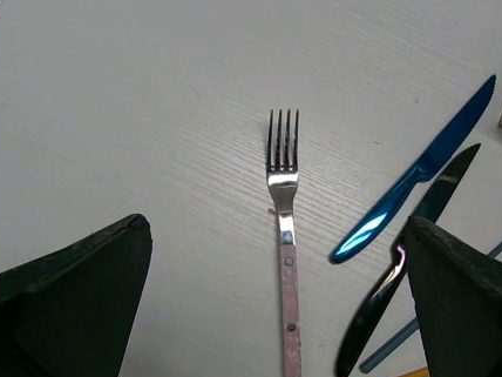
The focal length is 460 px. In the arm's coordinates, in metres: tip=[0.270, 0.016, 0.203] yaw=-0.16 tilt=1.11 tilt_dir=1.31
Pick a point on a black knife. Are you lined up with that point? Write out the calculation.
Black knife: at (393, 283)
Going straight down, the gripper lands at: (232, 253)
Offset right in the picture ≈ 0.123 m
Offset up in the picture ≈ -0.022 m
Picture right, in the arm's axes = (cos(yaw), sin(yaw)) = (cos(-0.16), sin(-0.16)) = (0.987, -0.159)
Picture up, in the arm's axes = (-sin(yaw), cos(yaw)) = (0.159, 0.987)
Move = offset right × picture right + offset up × picture up = 0.123 × (0.987, -0.159) + (-0.022) × (0.159, 0.987) = (0.118, -0.041) m
Goal = tip + move = (0.270, 0.016) + (0.118, -0.041) = (0.388, -0.025) m
Distance to move = √(0.118² + (-0.041)²) = 0.125 m
Lined up (within 0.02 m)? 0.125 ≥ 0.02, so no
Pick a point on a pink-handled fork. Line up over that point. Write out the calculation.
Pink-handled fork: at (290, 310)
Going straight down, the gripper lands at: (232, 253)
Offset right in the picture ≈ 0.042 m
Offset up in the picture ≈ -0.040 m
Picture right, in the arm's axes = (cos(yaw), sin(yaw)) = (cos(-0.16), sin(-0.16)) = (0.987, -0.159)
Picture up, in the arm's axes = (-sin(yaw), cos(yaw)) = (0.159, 0.987)
Move = offset right × picture right + offset up × picture up = 0.042 × (0.987, -0.159) + (-0.040) × (0.159, 0.987) = (0.035, -0.046) m
Goal = tip + move = (0.270, 0.016) + (0.035, -0.046) = (0.305, -0.030) m
Distance to move = √(0.035² + (-0.046)²) = 0.058 m
Lined up before the move (within 0.02 m)? 0.058 ≥ 0.02, so no
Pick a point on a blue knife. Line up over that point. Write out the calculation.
Blue knife: at (416, 177)
Going straight down, the gripper lands at: (232, 253)
Offset right in the picture ≈ 0.144 m
Offset up in the picture ≈ 0.062 m
Picture right, in the arm's axes = (cos(yaw), sin(yaw)) = (cos(-0.16), sin(-0.16)) = (0.987, -0.159)
Picture up, in the arm's axes = (-sin(yaw), cos(yaw)) = (0.159, 0.987)
Move = offset right × picture right + offset up × picture up = 0.144 × (0.987, -0.159) + 0.062 × (0.159, 0.987) = (0.152, 0.038) m
Goal = tip + move = (0.270, 0.016) + (0.152, 0.038) = (0.422, 0.054) m
Distance to move = √(0.152² + 0.038²) = 0.157 m
Lined up before the move (within 0.02 m)? 0.157 ≥ 0.02, so no
